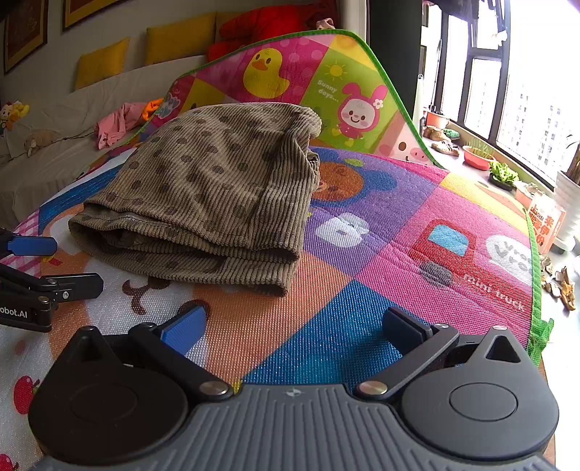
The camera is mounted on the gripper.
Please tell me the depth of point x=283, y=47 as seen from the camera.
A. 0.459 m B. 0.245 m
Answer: A
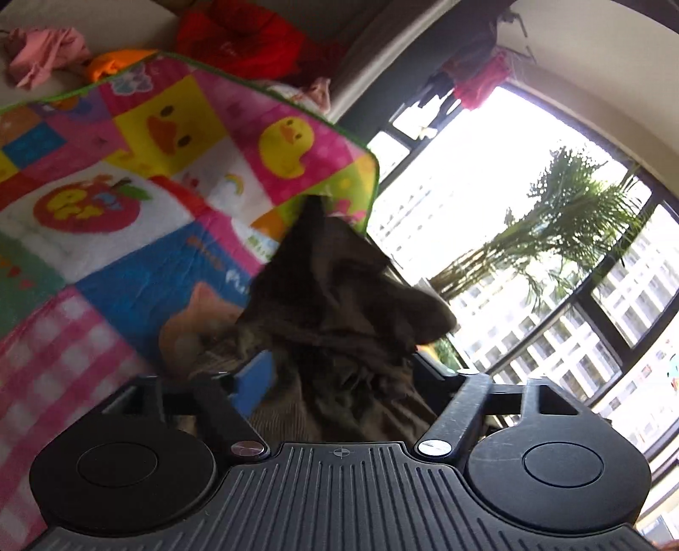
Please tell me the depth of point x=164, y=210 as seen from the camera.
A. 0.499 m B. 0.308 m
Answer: B
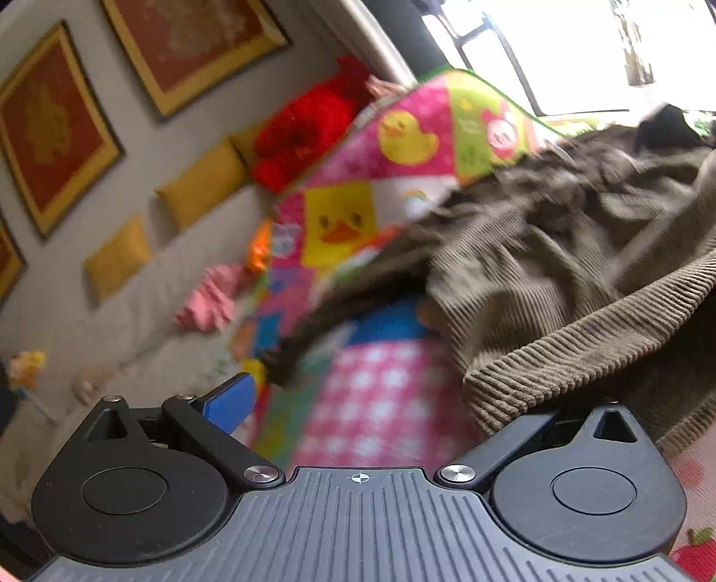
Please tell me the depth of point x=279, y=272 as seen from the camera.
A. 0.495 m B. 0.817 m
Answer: B
